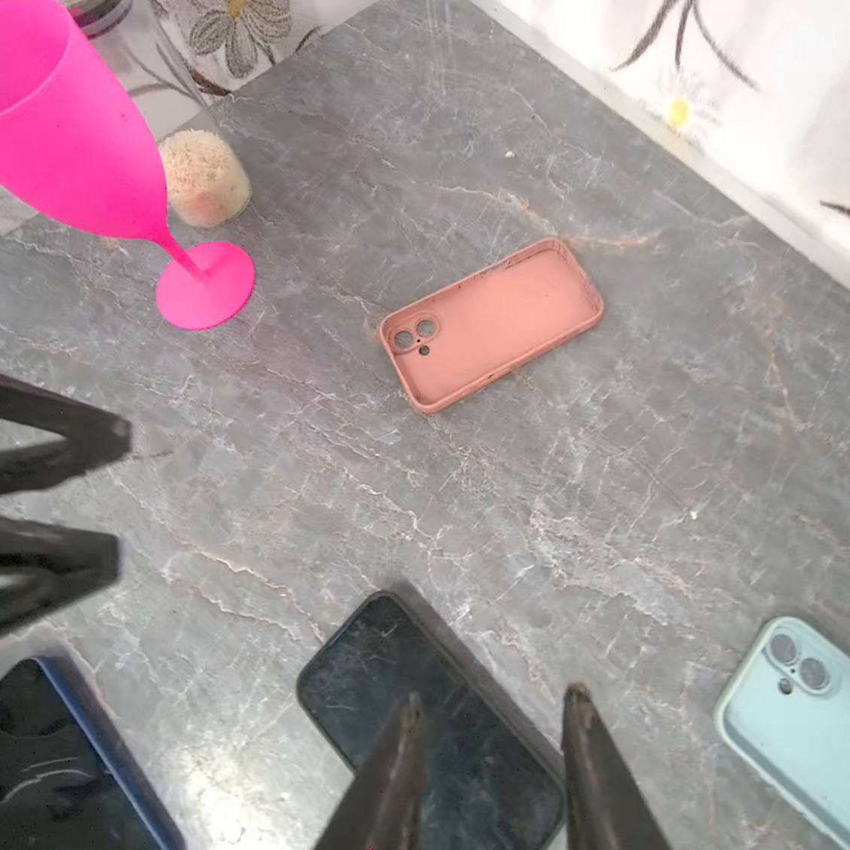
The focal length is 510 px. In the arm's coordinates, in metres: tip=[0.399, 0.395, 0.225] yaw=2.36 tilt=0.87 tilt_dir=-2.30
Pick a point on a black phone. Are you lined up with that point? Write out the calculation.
Black phone: at (492, 805)
Where the gripper would land if it went straight down: (506, 686)
Gap right in the image ≈ -0.008 m
Gap up in the image ≈ -0.053 m
Image right, in the arm's axes = (cos(yaw), sin(yaw)) = (cos(2.36), sin(2.36)) = (-0.710, 0.704)
Image up, in the arm's axes = (-sin(yaw), cos(yaw)) = (-0.704, -0.710)
Move = gap right * image right + gap up * image up = -0.008 * (-0.710, 0.704) + (-0.053) * (-0.704, -0.710) = (0.043, 0.032) m
Goal = tip + move = (0.399, 0.395) + (0.043, 0.032) = (0.442, 0.427) m
Length of the move = sqrt(0.043^2 + 0.032^2) = 0.054 m
Lined up (within 0.02 m)? 0.054 >= 0.02, so no
